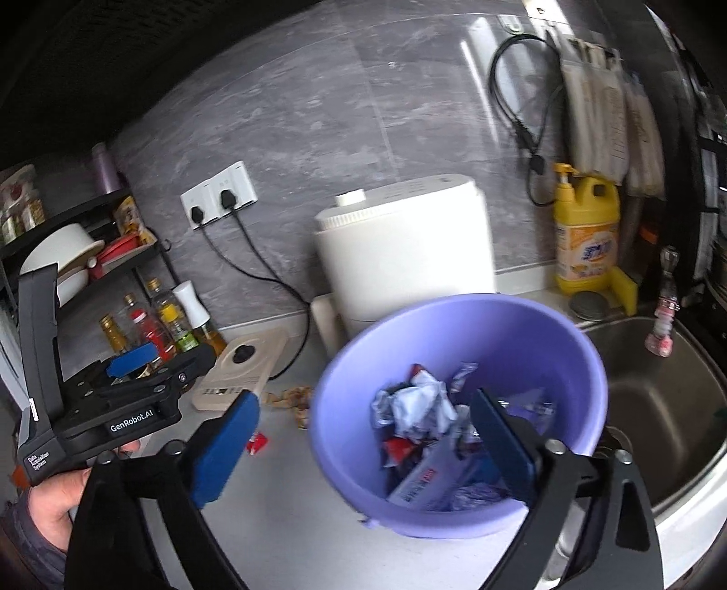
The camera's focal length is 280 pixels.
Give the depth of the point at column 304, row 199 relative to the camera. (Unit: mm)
About 470 millimetres.
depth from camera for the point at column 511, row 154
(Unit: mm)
378 millimetres.
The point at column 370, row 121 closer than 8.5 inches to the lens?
nope
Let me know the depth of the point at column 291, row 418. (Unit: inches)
Estimated at 15.6 inches.
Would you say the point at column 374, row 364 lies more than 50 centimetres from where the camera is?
nope
